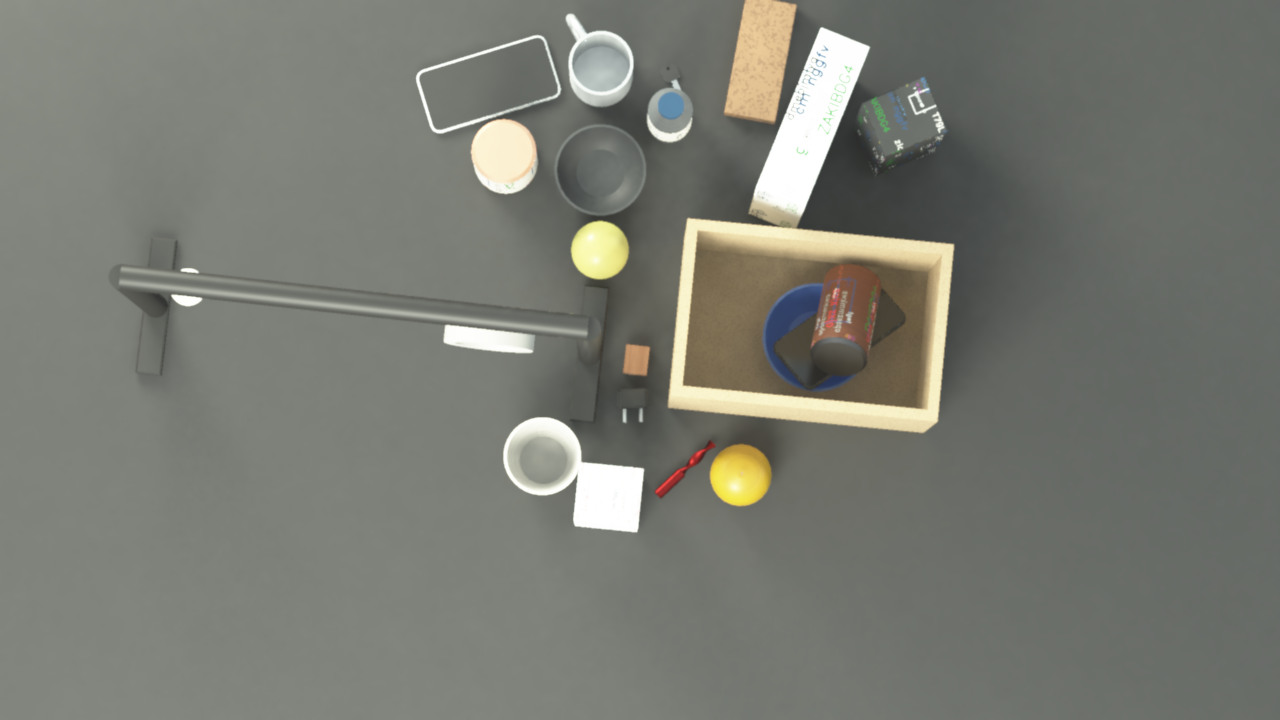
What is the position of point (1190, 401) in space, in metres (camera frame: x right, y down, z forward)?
(0.644, 0.049, 5.218)

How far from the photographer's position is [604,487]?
16.475 ft

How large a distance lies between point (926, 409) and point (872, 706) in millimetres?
392

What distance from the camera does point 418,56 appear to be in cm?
524.1

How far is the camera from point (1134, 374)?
522.0cm

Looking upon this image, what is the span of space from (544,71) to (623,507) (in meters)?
0.555

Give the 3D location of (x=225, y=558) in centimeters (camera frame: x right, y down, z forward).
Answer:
(-48.3, 23.1, 519.7)

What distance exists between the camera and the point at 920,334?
17.121 feet

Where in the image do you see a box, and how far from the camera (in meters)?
(608, 497), 5.021 meters

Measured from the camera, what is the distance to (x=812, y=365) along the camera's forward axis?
202.06 inches

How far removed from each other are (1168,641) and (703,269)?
69.4cm

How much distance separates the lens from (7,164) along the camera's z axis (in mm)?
5228

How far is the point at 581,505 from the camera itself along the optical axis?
16.469 feet

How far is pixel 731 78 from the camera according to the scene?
5.219 metres

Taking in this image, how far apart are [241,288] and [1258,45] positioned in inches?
49.98

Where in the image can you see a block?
(636, 360)
